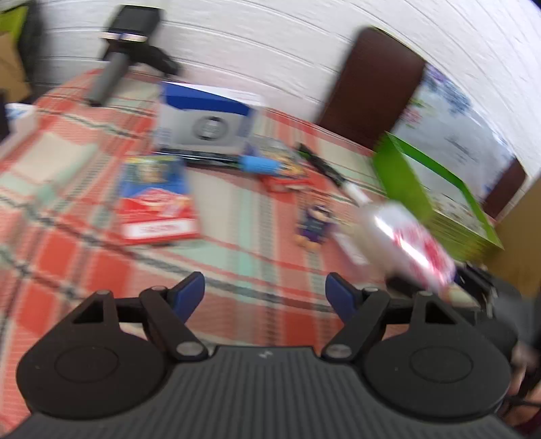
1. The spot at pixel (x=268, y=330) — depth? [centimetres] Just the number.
17.8
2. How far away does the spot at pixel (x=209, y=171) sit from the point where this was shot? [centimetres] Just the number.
27.0
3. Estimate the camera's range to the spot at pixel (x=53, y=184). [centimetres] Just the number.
17.6
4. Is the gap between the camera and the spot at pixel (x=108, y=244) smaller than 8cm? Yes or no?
No.
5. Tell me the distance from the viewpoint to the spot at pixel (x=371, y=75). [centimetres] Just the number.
41.5
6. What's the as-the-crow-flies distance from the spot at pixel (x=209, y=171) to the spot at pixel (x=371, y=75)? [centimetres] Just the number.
39.0
